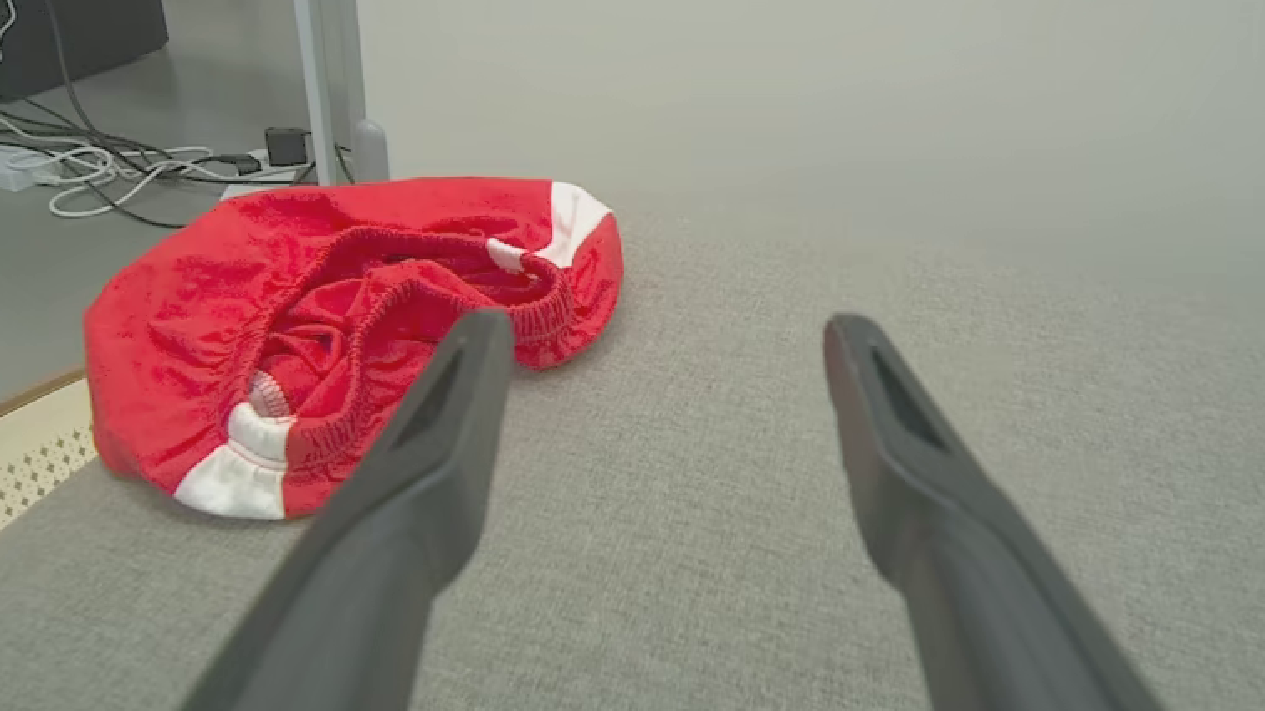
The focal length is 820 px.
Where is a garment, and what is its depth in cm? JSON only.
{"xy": [322, 332], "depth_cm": 32.5}
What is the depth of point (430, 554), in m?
0.078
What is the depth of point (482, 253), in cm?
36.1
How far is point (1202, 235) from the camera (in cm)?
73.3
